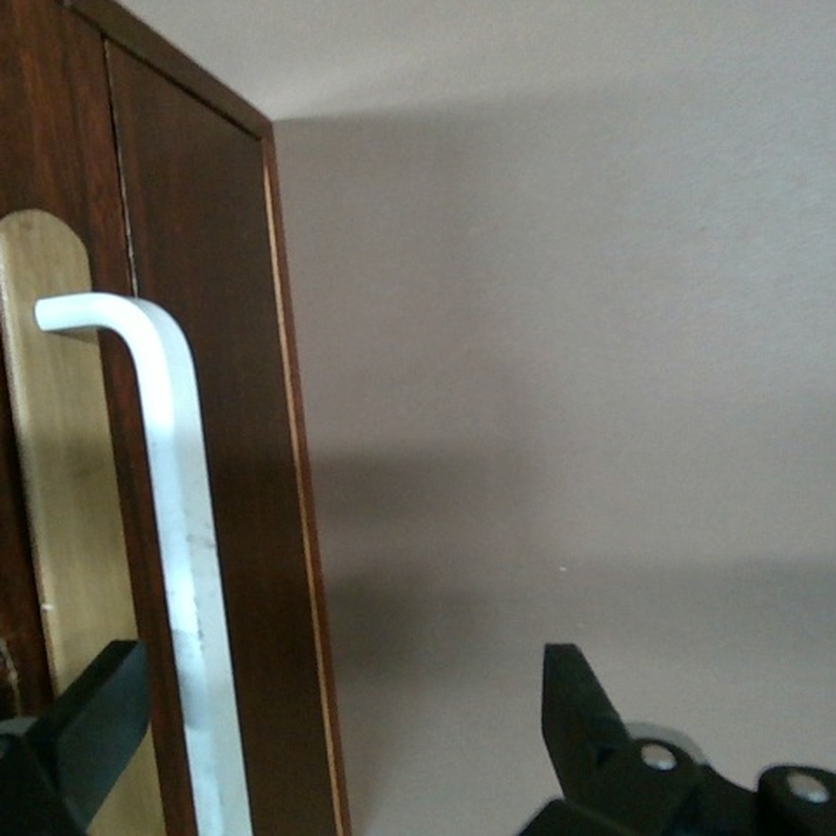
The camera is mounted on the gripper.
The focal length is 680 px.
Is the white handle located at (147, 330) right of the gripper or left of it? Left.
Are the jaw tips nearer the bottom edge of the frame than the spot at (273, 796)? No.
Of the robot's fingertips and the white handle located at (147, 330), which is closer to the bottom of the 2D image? The robot's fingertips.
